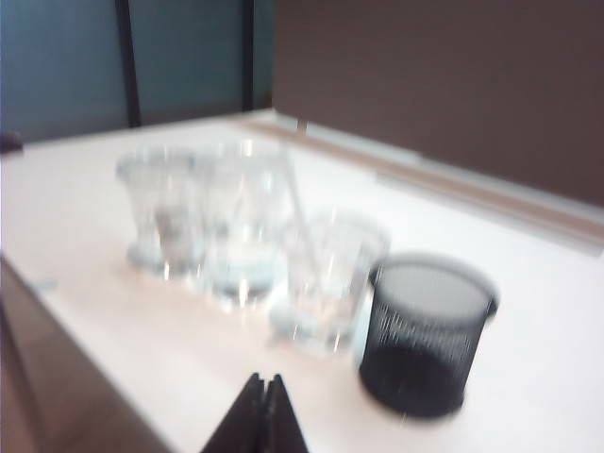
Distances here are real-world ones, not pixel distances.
Pixel x=542, y=81 and pixel x=207, y=127 sit about 70.1 centimetres from each other.
The depth of pixel x=431, y=27 is 76.3 centimetres.
Pixel x=41, y=158 is at a depth of 77.3 centimetres.
Comparing how far pixel x=207, y=127 and pixel x=502, y=234 are from the camera, the farther is pixel x=207, y=127.
The camera is separated from pixel x=542, y=81 by 67.6 centimetres.
